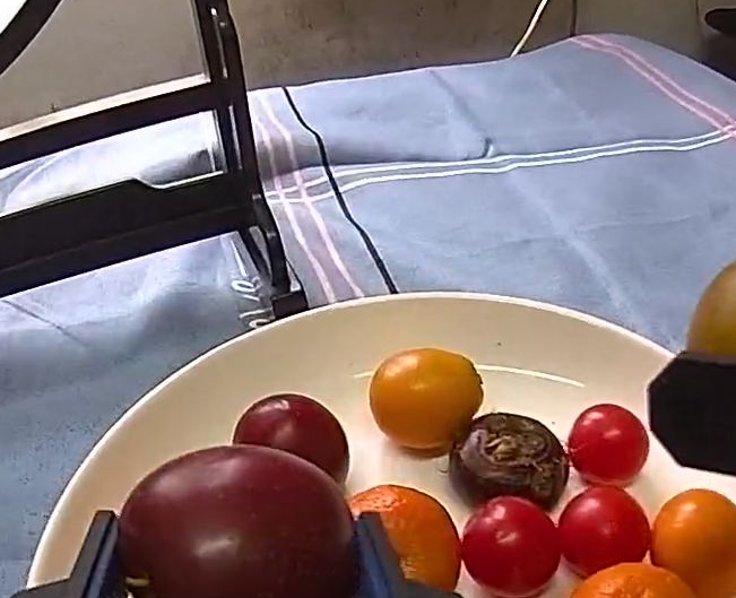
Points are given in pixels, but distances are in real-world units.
The vector from pixel (343, 478) to pixel (252, 514) has a length of 6 in.
The distance from the camera to pixel (183, 345) comes out to 13 in.
In camera coordinates, pixel (343, 478) has a depth of 9 in.
Between pixel (404, 546) and pixel (252, 514), the one that lies farther from the camera is pixel (404, 546).
The depth of pixel (351, 458) is 10 in.
In this image, the depth of pixel (406, 448) is roughly 10 in.
Relative to the camera, pixel (568, 380) sits at a depth of 11 in.
